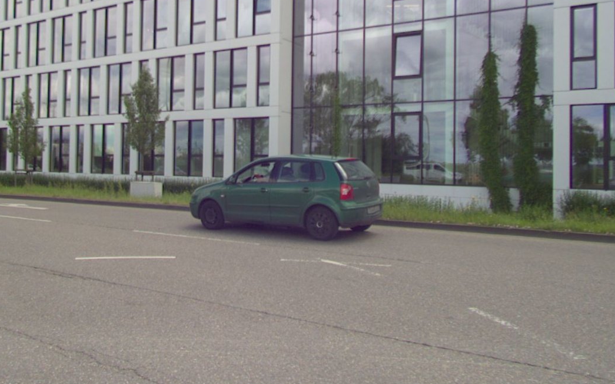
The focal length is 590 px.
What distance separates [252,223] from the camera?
1108cm

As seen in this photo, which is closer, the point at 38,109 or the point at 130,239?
the point at 130,239

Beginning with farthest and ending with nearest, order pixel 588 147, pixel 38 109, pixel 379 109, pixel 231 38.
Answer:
pixel 38 109, pixel 231 38, pixel 379 109, pixel 588 147

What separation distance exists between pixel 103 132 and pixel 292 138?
12.4m

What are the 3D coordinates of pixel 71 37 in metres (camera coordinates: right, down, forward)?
(-14.91, -9.52, 34.98)

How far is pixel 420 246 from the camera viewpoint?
378 inches

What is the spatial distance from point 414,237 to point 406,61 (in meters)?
22.1

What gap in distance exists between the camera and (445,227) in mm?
11769

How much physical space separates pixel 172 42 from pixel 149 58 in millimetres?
1891

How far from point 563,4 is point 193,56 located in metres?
17.3

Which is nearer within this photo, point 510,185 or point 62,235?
point 62,235

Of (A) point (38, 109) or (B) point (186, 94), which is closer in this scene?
(B) point (186, 94)

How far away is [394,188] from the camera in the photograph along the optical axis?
1028cm

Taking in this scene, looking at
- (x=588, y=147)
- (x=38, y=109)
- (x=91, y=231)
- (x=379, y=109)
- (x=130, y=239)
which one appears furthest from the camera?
(x=38, y=109)

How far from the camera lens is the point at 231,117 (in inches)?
1164

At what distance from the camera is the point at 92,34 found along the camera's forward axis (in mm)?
34335

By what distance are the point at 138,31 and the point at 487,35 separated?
18693mm

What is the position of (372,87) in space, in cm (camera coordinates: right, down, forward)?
(339, -543, 3200)

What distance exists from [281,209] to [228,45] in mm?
20669

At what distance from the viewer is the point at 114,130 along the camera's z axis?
33.3m

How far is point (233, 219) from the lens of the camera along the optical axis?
36.8 ft

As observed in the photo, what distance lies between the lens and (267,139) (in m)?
34.7

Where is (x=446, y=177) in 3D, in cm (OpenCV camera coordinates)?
(579, -62, 2621)
